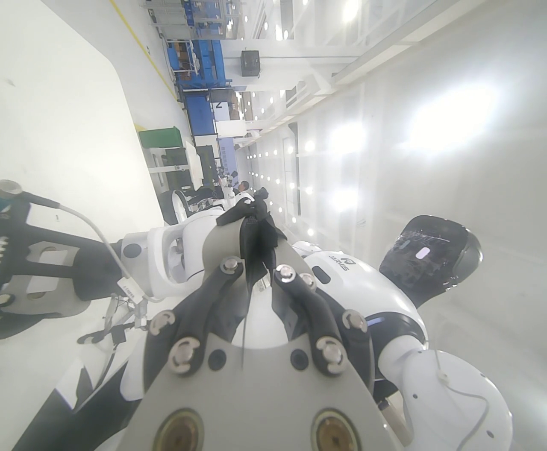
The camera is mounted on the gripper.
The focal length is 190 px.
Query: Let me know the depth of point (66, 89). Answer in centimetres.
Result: ~32.2 cm
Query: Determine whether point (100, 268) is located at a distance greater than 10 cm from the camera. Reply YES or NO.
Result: YES
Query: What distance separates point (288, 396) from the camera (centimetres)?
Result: ~5.7 cm
